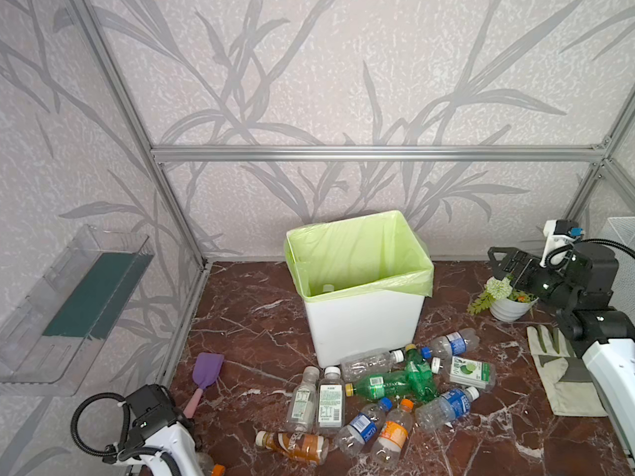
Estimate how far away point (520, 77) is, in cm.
85.5
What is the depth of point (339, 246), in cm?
94.2
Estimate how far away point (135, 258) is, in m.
0.733
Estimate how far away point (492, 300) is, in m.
0.979
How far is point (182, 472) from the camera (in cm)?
47.6
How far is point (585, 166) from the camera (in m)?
1.026
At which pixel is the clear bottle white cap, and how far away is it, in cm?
(361, 364), 93.3 cm
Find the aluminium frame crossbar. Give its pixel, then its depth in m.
(567, 153), 0.976 m
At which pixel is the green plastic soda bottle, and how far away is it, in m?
(376, 386), 0.888 m
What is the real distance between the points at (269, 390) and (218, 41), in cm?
81.5
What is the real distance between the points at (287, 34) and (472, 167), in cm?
57.0
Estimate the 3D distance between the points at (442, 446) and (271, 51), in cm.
97.3
